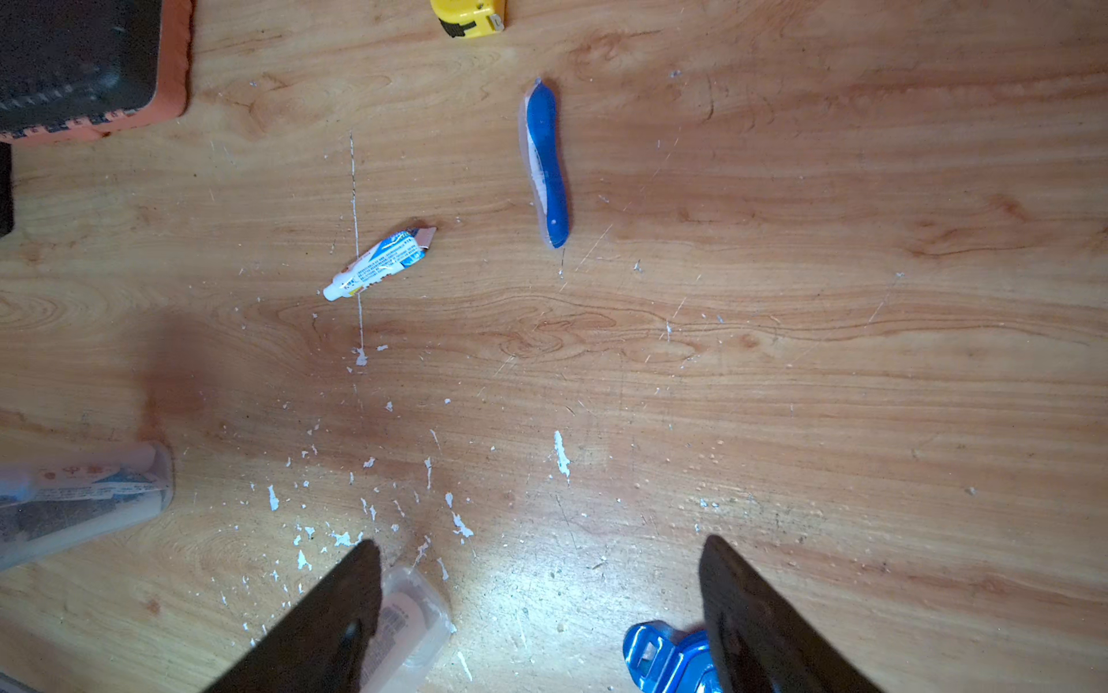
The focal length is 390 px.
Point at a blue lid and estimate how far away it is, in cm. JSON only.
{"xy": [671, 667], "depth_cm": 23.2}
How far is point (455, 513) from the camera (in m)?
0.281
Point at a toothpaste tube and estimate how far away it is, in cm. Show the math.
Pixel: (398, 251)
Opposite edges: (323, 293), (435, 231)
Span in pixels = √((435 − 323)² + (293 − 231)²) = 128 px
Physical span ≈ 10.2 cm
Depth = focal length × physical span ÷ span in pixels = 390 × 10.2 ÷ 128 = 31.1 cm
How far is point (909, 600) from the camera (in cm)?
20.6
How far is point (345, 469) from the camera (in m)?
0.309
